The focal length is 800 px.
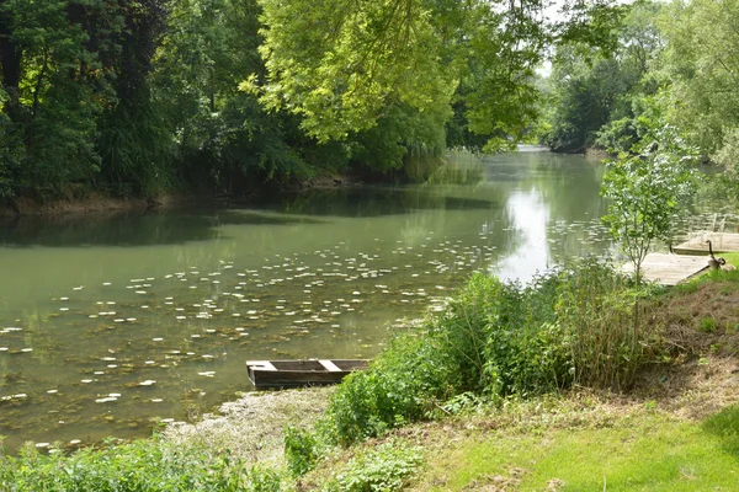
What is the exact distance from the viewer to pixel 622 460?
19.1ft

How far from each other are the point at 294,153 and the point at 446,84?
1748 cm

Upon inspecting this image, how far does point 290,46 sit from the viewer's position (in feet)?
46.6

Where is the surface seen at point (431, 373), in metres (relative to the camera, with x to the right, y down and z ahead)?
(0.65, 1.33, 8.34)

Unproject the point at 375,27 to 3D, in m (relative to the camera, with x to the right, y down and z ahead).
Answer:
(0.08, -3.24, 11.87)

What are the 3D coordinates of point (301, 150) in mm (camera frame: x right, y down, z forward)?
(-3395, -4741, 39812)

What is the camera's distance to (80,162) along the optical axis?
2928 cm

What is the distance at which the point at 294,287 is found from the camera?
58.0 feet

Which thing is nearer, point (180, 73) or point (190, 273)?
point (190, 273)

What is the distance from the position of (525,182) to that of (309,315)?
129ft

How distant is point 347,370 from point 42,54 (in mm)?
21269

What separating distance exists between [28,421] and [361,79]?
7595mm

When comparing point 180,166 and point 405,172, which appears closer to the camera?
point 180,166

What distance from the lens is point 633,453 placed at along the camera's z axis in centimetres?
595

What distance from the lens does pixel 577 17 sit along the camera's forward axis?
41.3 ft

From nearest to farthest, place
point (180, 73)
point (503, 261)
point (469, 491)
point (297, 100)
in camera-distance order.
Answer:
point (469, 491) < point (297, 100) < point (503, 261) < point (180, 73)

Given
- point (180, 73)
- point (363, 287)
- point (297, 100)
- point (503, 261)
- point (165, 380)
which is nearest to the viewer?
point (165, 380)

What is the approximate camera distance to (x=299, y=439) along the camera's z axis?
25.1ft

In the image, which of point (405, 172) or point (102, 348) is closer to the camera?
point (102, 348)

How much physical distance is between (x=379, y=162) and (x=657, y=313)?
3542cm

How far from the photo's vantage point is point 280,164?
121 ft

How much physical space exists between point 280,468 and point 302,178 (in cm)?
3606

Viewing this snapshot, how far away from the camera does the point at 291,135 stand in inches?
1563
